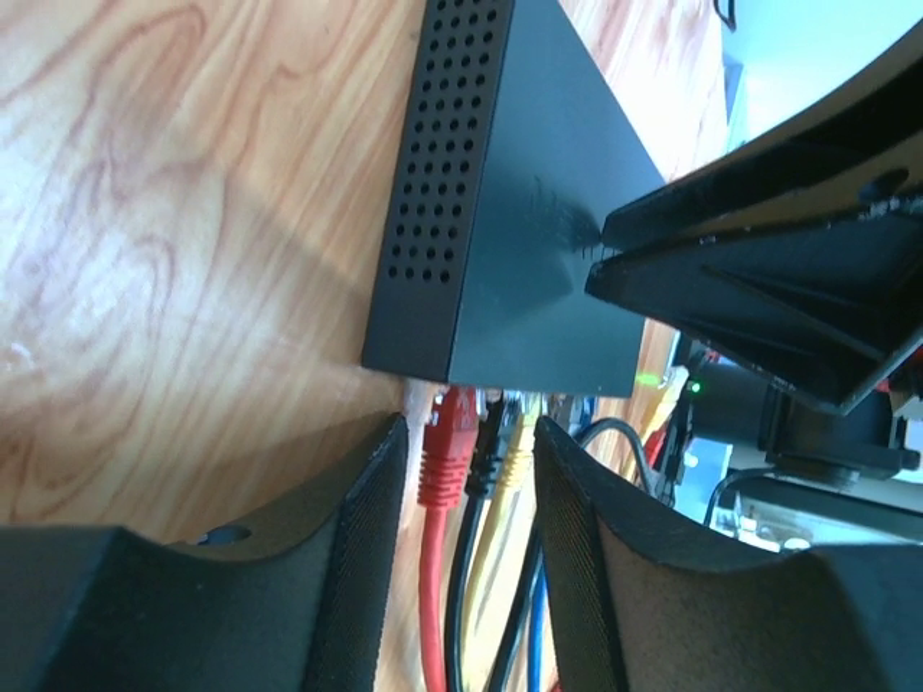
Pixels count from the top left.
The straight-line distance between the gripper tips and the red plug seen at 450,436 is 0.6 centimeters.
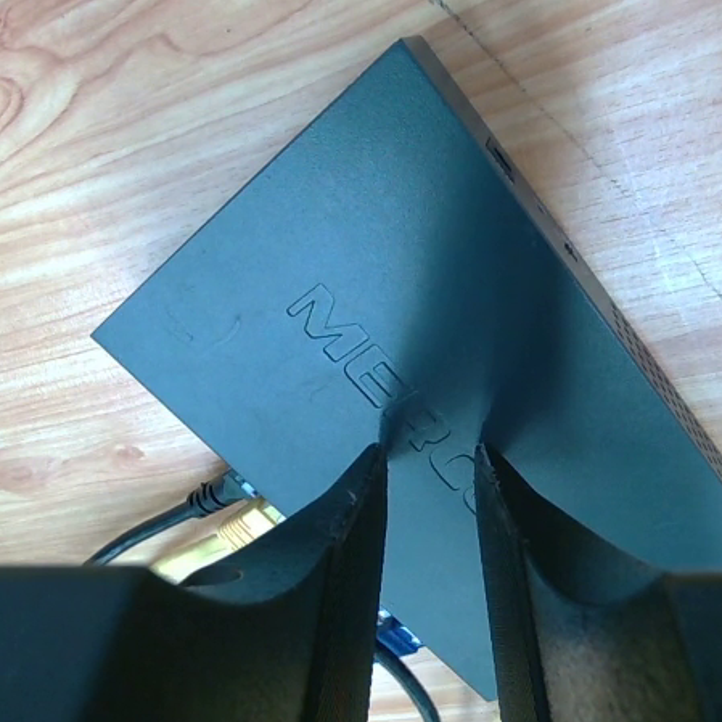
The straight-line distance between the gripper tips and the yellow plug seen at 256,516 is 6.3 centimeters.
